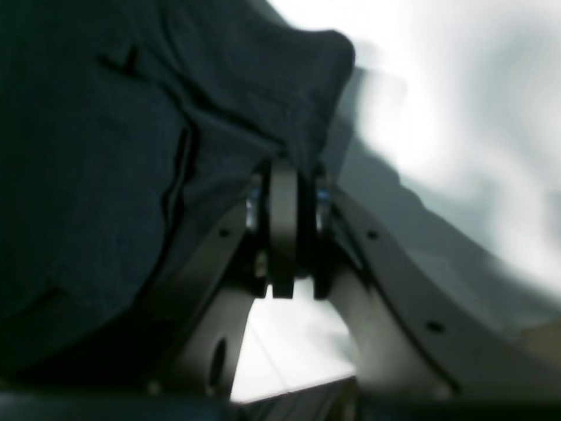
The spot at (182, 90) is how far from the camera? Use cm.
approximately 15.9 centimetres
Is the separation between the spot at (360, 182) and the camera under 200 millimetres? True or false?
true
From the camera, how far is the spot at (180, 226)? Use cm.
approximately 17.2 centimetres
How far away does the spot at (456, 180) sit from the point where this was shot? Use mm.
approximately 121 millimetres
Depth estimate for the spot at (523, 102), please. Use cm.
approximately 10.5 centimetres
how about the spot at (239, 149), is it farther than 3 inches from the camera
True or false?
true
